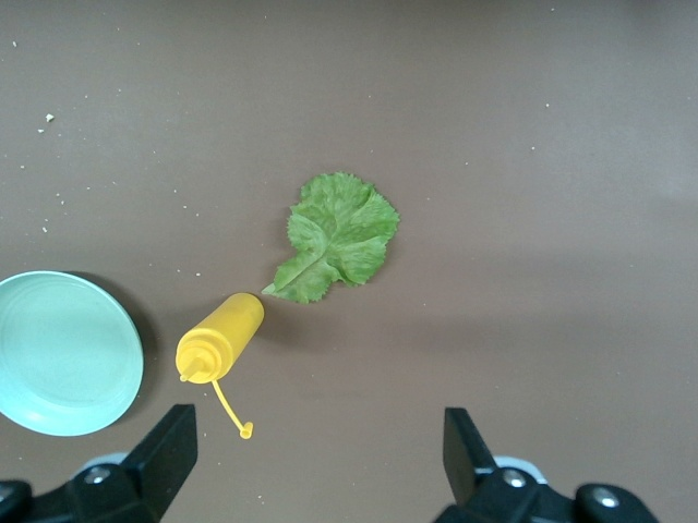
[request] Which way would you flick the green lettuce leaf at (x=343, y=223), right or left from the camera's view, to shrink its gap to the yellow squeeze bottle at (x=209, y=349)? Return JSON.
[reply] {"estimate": "left"}
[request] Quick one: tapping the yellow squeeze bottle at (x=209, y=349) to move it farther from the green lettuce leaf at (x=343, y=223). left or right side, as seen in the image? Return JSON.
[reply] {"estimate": "right"}
